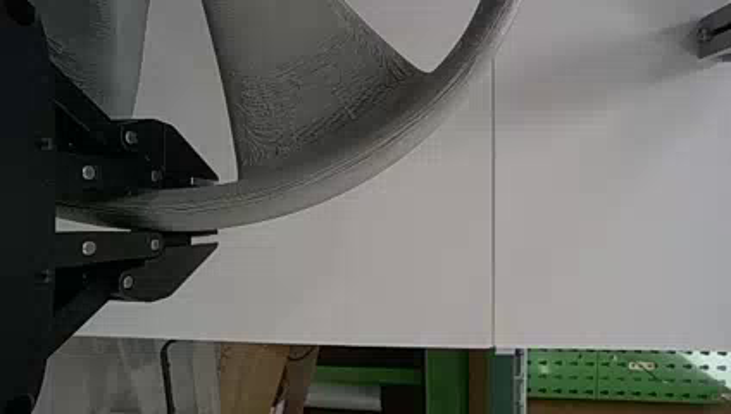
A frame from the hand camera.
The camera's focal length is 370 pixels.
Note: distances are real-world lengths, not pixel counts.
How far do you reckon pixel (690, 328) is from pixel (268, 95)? It comes to 43.8 cm.
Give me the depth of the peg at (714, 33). It's roughly 31.5 cm from the lens.
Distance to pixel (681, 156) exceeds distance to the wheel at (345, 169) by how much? Looks like 21.7 cm.
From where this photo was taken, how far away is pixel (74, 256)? I'd say 9.1 cm.
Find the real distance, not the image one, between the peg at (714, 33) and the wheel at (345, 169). ~38.4 cm
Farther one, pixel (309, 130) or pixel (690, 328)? Pixel (690, 328) lies farther out.
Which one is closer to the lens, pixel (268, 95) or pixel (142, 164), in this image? Pixel (142, 164) sits closer.
